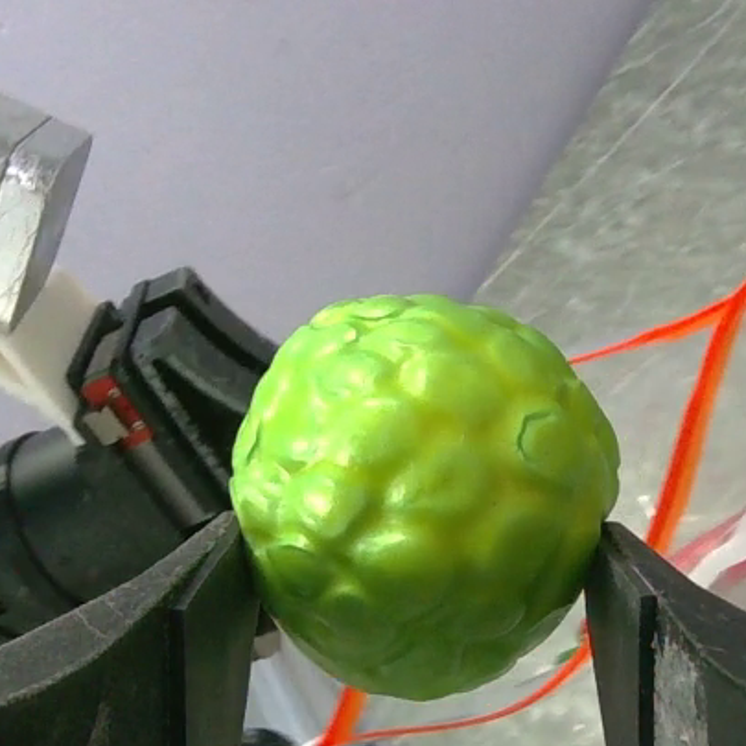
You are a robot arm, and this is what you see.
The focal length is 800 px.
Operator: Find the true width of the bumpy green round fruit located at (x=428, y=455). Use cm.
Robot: 6 centimeters.
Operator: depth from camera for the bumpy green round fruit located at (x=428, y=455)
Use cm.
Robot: 12 centimeters.
